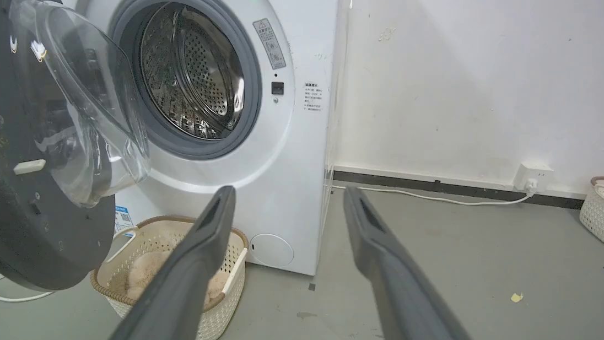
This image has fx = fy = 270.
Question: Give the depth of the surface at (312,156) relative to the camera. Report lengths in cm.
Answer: The depth is 52.1 centimetres.

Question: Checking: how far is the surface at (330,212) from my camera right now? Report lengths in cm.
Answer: That's 96.3 centimetres.

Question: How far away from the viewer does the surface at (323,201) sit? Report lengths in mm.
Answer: It's 598 millimetres away.

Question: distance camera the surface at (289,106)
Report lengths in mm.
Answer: Estimated at 503 millimetres.

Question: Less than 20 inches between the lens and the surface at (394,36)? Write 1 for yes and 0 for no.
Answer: 0

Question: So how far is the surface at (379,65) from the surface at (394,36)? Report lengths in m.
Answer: Somewhere around 0.094 metres.

